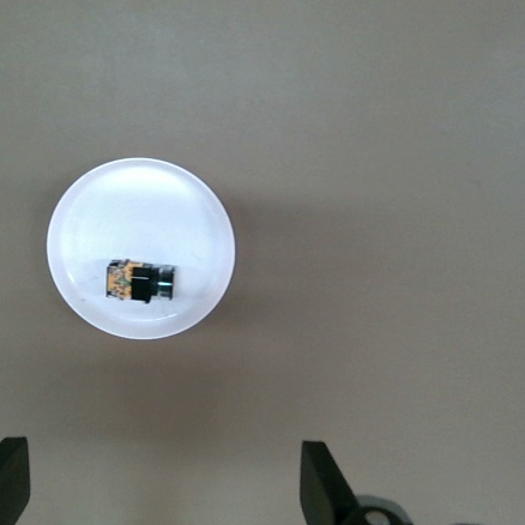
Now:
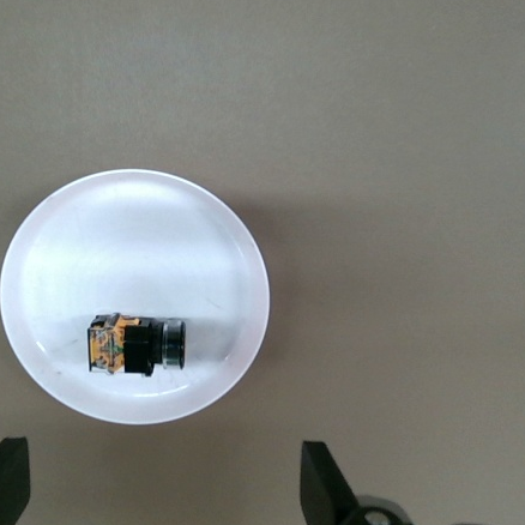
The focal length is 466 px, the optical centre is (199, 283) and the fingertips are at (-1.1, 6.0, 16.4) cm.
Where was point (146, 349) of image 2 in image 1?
[146, 283]
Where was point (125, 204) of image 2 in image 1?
[138, 182]
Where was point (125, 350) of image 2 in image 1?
[132, 283]
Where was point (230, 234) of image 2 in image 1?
[211, 209]
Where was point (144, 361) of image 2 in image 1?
[145, 292]
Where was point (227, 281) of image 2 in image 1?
[206, 241]
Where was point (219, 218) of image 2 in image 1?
[204, 197]
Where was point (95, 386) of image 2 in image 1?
[108, 311]
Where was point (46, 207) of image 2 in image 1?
[83, 181]
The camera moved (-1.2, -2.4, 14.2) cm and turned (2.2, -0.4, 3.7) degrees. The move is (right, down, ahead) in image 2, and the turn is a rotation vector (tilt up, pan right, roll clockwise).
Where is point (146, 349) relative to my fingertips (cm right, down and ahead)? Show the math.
Same point in image 1: (146, 283)
Lens distortion: small
Corrected for the turn = (146, 283) rotated by (-2.2, 0.4, -3.7) degrees = (150, 304)
Shift in y = 304 - 349 = -45 px
Pixels from centre = 304 - 283 = 21 px
Depth = (focal length × move down - pixels from centre × move ahead) / shift = (466 × (-2.4) - 21 × 14.2) / (-45) = (-1118.4 - 298.2) / (-45) = -1416.6 / (-45) = 31.5 cm
Right of the camera = (x - centre x) × depth / focal length = (146 - 199) × 31.5 / 466 = -3.6 cm
Down from the camera = (y - centre y) × depth / focal length = (349 - 283) × 31.5 / 466 = 4.5 cm
Offset = (right, down, depth) - fingertips = (-3.6, 4.5, 31.5) - (-1.1, 6.0, 16.4) = (-2.5, -1.5, 15.1) cm
Is that point where the fingertips would close? no
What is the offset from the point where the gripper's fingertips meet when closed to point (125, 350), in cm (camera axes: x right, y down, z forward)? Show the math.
Same point in image 1: (132, 283)
Lens distortion: small
Corrected for the turn = (132, 283) rotated by (-2.2, 0.4, -3.7) degrees = (136, 305)
Shift in y = 305 - 350 = -45 px
Pixels from centre = 305 - 283 = 22 px
Depth = (focal length × move down - pixels from centre × move ahead) / shift = (466 × (-2.4) - 22 × 14.2) / (-45) = (-1118.4 - 312.4) / (-45) = -1430.8 / (-45) = 31.8 cm
Right of the camera = (x - centre x) × depth / focal length = (125 - 199) × 31.8 / 466 = -5.0 cm
Down from the camera = (y - centre y) × depth / focal length = (350 - 283) × 31.8 / 466 = 4.6 cm
Offset = (right, down, depth) - fingertips = (-5.0, 4.6, 31.8) - (-1.1, 6.0, 16.4) = (-3.9, -1.4, 15.4) cm
Is that point where the fingertips would close? no
